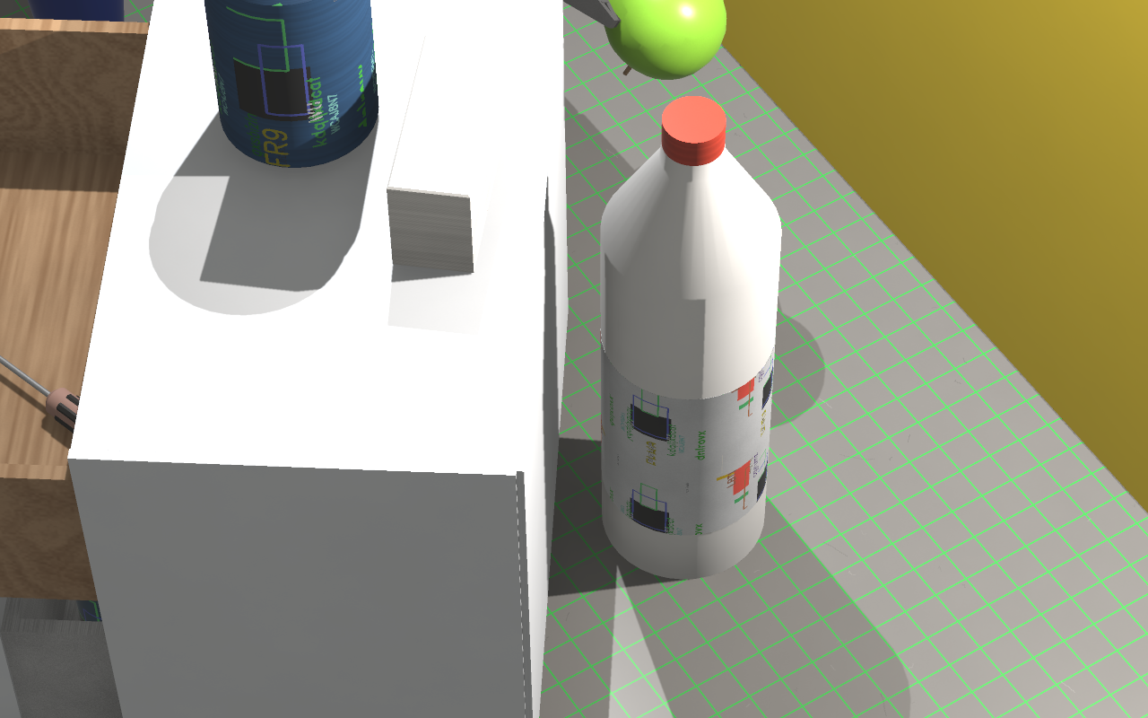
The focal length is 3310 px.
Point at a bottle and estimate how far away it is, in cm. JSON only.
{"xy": [687, 352], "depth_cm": 161.2}
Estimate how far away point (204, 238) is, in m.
1.572
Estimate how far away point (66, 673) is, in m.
1.648
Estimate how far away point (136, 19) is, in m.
2.026
